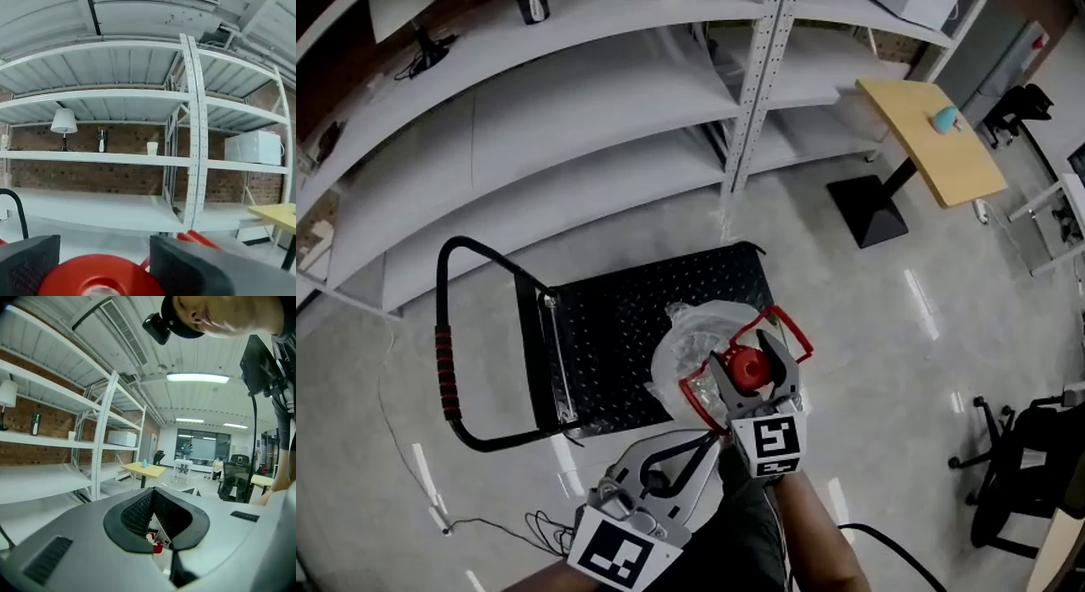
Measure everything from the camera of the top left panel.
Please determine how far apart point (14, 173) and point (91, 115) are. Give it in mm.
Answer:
approx. 1383 mm
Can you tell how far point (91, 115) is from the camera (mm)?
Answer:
approx. 1317 mm
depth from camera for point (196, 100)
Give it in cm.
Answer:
approx. 100.3 cm
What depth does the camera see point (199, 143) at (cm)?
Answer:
approx. 98.0 cm
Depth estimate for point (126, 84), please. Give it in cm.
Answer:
approx. 160.6 cm
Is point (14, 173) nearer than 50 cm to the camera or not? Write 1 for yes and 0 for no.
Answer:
0
